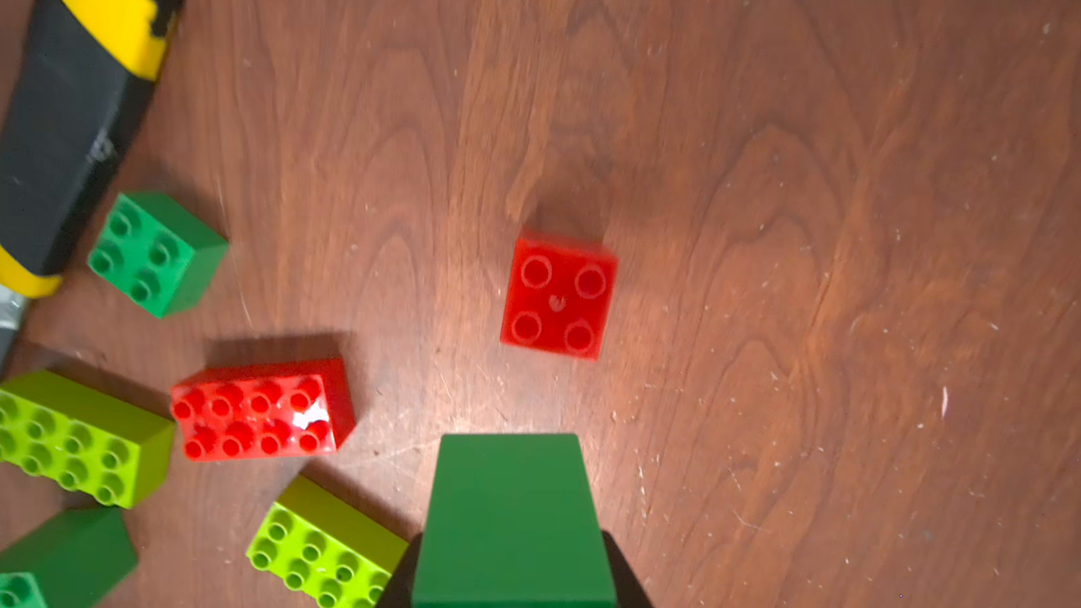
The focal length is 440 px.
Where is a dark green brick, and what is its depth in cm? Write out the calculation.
Location: (510, 534)
Edges: (416, 571), (611, 571)
Apparent size = 611 - 416 = 195 px
True size ~ 3.1 cm
Distance from the camera = focal length * true size / apparent size = 440 * 3.1 / 195 = 7.0 cm
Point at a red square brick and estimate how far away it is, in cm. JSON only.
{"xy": [559, 295], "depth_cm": 13.9}
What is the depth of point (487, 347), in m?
0.182
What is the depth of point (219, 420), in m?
0.174
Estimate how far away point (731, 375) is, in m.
0.182
